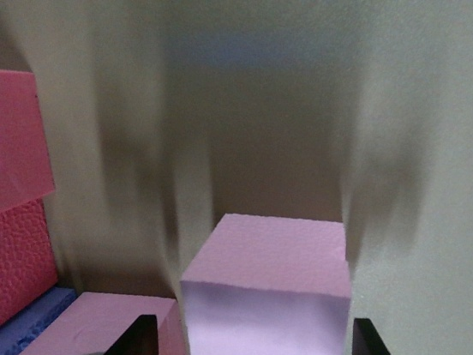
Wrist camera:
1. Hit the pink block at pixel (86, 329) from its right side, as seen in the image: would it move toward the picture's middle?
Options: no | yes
no
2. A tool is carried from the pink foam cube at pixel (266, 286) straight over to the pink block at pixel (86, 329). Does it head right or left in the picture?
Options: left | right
left
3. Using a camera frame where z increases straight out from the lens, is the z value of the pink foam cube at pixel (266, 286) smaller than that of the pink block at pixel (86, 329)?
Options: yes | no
yes
